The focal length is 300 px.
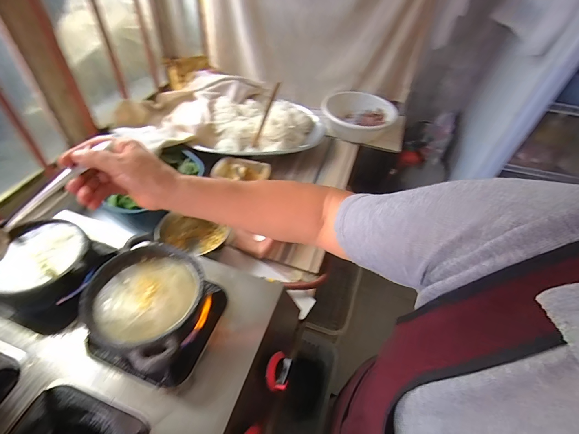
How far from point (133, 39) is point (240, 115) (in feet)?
2.10

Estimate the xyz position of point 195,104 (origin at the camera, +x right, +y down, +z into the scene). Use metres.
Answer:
(-0.295, -0.352, 0.938)

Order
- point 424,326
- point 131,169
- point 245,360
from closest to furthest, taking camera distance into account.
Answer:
point 424,326, point 131,169, point 245,360

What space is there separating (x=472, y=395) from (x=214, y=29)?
1.34 meters

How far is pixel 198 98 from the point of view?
0.96 metres

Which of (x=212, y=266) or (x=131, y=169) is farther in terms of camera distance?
(x=212, y=266)

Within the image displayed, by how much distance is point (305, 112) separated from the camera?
1099 mm

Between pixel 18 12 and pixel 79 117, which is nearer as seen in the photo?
pixel 18 12

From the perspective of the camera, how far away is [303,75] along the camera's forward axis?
119.1 cm

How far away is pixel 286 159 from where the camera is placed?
2.982 ft

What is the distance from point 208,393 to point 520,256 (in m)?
0.44

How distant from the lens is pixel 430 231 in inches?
9.62

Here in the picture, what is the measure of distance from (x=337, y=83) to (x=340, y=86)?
1.7 cm

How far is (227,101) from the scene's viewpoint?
3.175 ft

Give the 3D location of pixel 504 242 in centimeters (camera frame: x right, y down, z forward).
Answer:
(13.8, 1.7, 19.7)

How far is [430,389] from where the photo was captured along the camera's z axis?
0.747ft

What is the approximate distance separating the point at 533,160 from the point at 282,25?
40.73 inches

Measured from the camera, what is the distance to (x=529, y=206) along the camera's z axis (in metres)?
0.20

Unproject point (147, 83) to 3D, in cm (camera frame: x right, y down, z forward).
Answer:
(-46.5, -43.5, 97.7)

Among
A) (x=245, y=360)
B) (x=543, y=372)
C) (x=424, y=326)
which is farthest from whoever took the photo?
(x=245, y=360)

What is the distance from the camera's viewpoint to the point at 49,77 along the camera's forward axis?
671 mm

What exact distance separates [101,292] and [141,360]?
13.2 cm

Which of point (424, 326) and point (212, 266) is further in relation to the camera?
point (212, 266)
